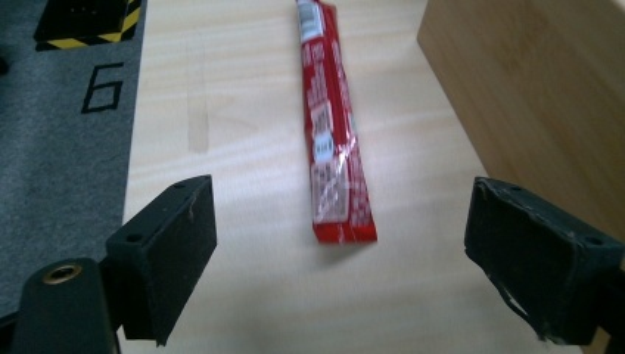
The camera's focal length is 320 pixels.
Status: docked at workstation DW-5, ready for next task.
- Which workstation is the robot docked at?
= Workstation DW-5.
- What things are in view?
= A long red packet, a pale wooden surface, a brown wooden panel, black gripper fingers and a grey carpet with black and yellow tape.
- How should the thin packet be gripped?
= Gently, across its narrow width.
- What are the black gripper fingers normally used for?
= They are used for grasping and holding objects.
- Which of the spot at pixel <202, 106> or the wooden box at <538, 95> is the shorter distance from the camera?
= wooden box at <538, 95>
